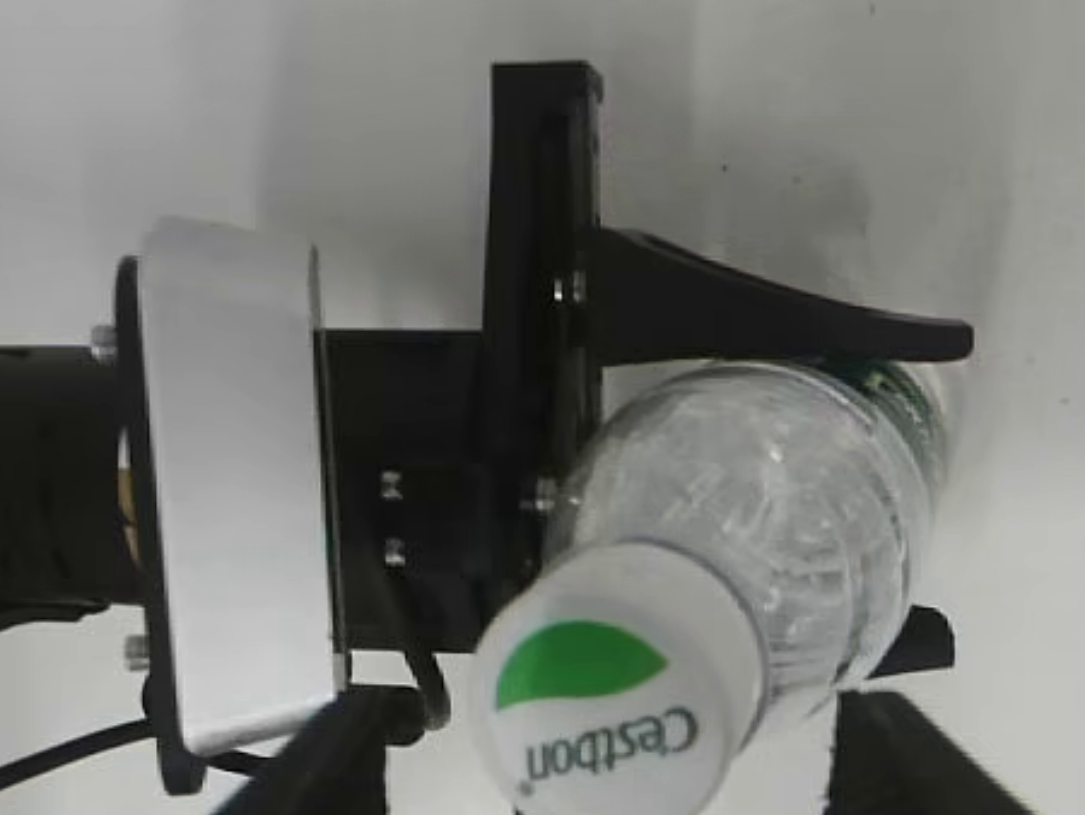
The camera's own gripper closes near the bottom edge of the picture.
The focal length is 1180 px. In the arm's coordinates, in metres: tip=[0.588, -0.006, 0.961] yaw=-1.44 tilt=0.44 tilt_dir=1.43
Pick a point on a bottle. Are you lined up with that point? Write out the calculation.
Bottle: at (772, 507)
Spot straight below the gripper: (617, 772)
Offset right in the image ≈ 0.002 m
Offset up in the image ≈ 0.016 m
Image right, in the arm's axes = (cos(yaw), sin(yaw)) = (cos(-1.44), sin(-1.44)) = (0.130, -0.991)
Image up, in the arm's axes = (-sin(yaw), cos(yaw)) = (0.991, 0.130)
Move = offset right * image right + offset up * image up = 0.002 * (0.130, -0.991) + 0.016 * (0.991, 0.130) = (0.016, 0.000) m
Target = tip + move = (0.588, -0.006) + (0.016, 0.000) = (0.604, -0.006) m
Distance to move = sqrt(0.016^2 + 0.000^2) = 0.016 m
Lined up (within 0.02 m)? 0.016 < 0.02, so yes
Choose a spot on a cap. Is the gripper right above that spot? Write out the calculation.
Cap: at (620, 690)
Spot straight below the gripper: (617, 772)
Offset right in the image ≈ 0.000 m
Offset up in the image ≈ 0.009 m
Image right, in the arm's axes = (cos(yaw), sin(yaw)) = (cos(-1.44), sin(-1.44)) = (0.130, -0.991)
Image up, in the arm's axes = (-sin(yaw), cos(yaw)) = (0.991, 0.130)
Move = offset right * image right + offset up * image up = 0.000 * (0.130, -0.991) + 0.009 * (0.991, 0.130) = (0.009, 0.001) m
Target = tip + move = (0.588, -0.006) + (0.009, 0.001) = (0.597, -0.005) m
Distance to move = sqrt(0.009^2 + 0.001^2) = 0.009 m
Lined up (within 0.02 m)? 0.009 < 0.02, so yes
